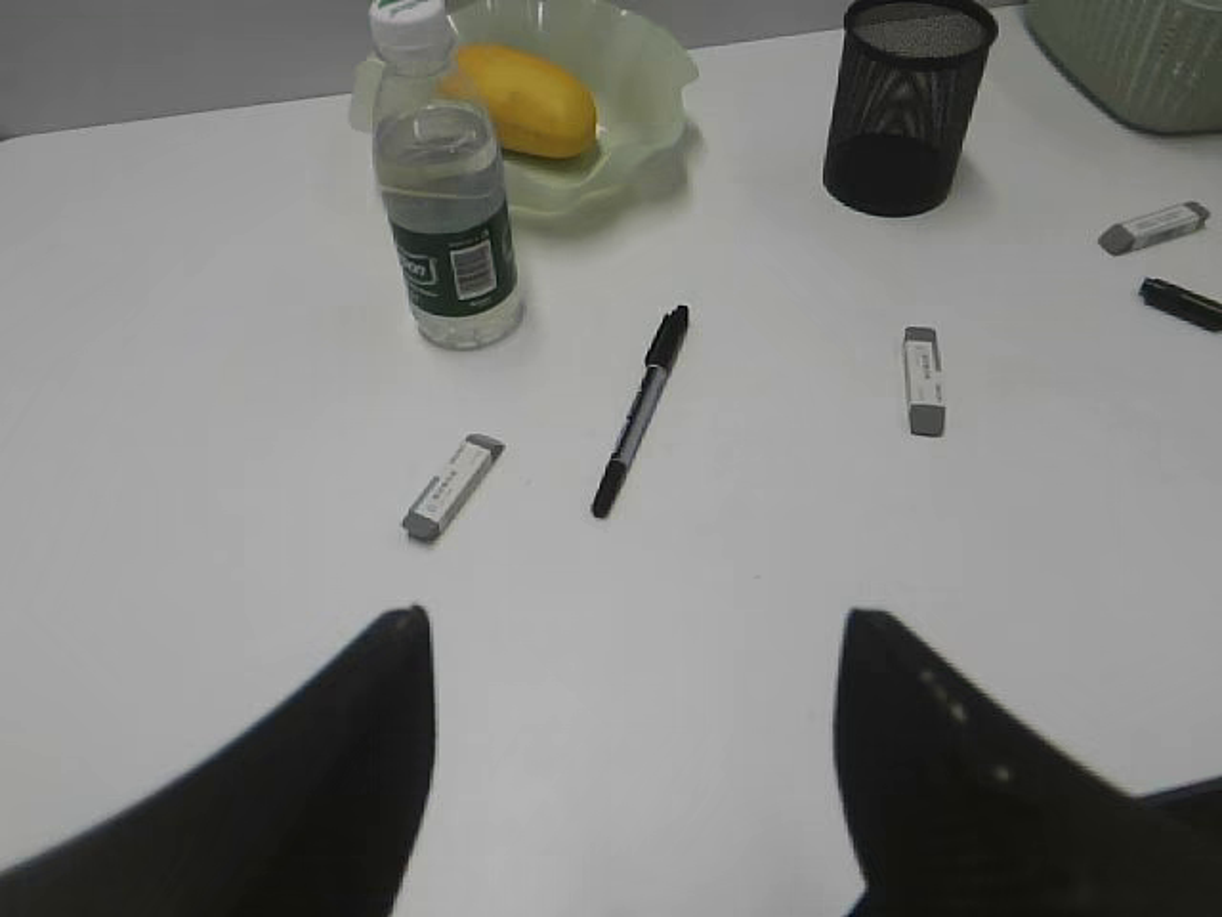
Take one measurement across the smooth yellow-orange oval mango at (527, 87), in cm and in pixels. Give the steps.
Real size: about 6.0 cm
Edges: (512, 149), (536, 55)
Apparent size = sqrt((536 - 512)^2 + (149 - 55)^2) = 97 px
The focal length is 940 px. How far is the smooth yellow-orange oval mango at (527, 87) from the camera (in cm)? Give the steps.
Depth = focal length * real size / apparent size = 940 * 6.0 / 97 = 58.1 cm
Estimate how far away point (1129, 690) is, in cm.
36.1
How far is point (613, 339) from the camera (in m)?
0.500
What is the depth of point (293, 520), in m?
0.429
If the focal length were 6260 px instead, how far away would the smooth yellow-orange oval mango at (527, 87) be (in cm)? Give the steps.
Depth = focal length * real size / apparent size = 6260 * 6.0 / 97 = 387.2 cm
